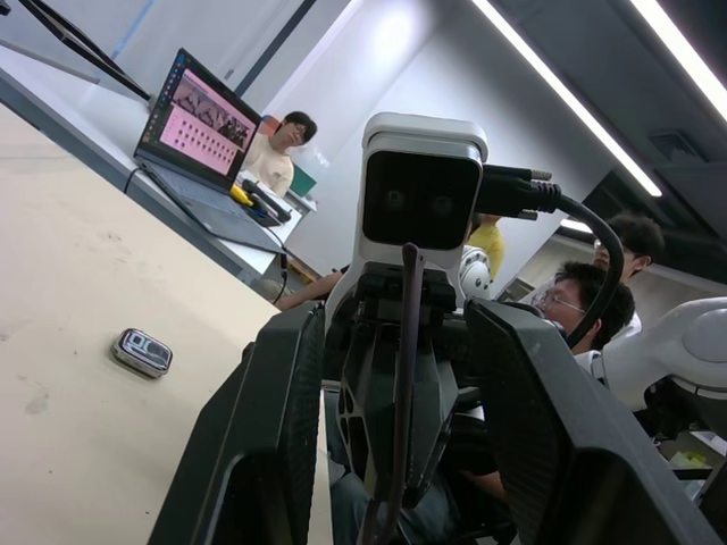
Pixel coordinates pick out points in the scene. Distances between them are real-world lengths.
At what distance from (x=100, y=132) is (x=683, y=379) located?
1022 mm

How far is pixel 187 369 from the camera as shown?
36.6 centimetres

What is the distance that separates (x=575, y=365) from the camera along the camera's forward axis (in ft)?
0.22

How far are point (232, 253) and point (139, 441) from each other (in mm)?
636

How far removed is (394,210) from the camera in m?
0.17

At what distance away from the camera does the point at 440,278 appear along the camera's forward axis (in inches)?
7.15

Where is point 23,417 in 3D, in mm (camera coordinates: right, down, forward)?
(-172, 75, 225)

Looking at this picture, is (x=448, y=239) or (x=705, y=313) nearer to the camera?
(x=448, y=239)

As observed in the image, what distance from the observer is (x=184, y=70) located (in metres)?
0.90

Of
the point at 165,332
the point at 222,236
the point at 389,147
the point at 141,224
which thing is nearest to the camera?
the point at 389,147

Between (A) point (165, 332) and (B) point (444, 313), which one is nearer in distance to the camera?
(B) point (444, 313)

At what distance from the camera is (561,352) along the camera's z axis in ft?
0.23

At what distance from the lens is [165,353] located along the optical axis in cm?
33.9

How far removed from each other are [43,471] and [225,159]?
3.134 feet

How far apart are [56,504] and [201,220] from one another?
2.331 feet

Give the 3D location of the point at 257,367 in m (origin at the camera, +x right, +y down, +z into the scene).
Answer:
(-0.016, 0.015, 0.070)

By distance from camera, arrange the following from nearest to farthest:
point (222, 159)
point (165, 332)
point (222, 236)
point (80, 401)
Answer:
point (80, 401)
point (165, 332)
point (222, 236)
point (222, 159)

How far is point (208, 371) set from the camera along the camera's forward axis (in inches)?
15.14

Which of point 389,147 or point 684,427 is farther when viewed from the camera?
point 684,427

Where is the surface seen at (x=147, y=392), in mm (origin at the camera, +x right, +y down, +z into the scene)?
(-148, 84, 307)

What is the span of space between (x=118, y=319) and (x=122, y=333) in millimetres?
33

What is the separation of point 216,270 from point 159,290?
0.17 metres

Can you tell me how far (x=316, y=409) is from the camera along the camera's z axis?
0.277 feet
